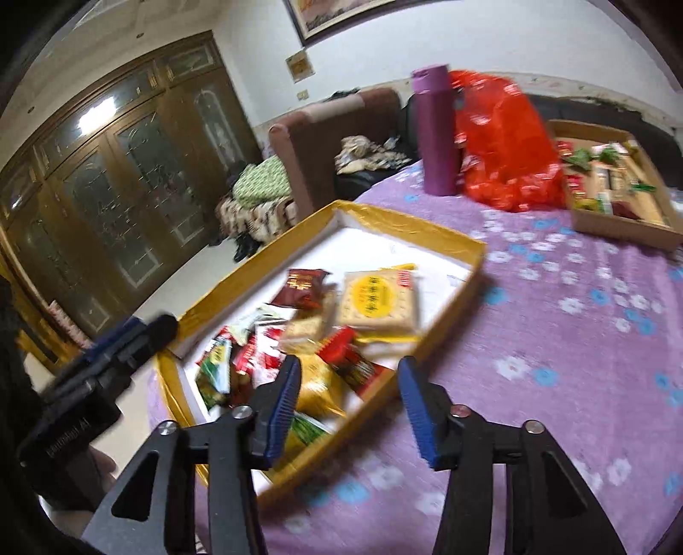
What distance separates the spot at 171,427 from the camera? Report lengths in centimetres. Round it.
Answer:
Roughly 7 centimetres.
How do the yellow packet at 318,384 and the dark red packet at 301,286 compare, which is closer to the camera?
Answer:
The yellow packet.
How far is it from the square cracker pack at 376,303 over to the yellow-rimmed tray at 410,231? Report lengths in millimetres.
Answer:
Roughly 118 millimetres.
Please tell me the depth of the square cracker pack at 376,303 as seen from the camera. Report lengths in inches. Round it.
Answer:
Roughly 9 inches.
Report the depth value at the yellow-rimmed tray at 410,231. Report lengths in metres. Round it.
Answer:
Roughly 0.30 metres.
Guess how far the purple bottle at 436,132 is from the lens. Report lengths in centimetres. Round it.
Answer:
Roughly 33 centimetres.
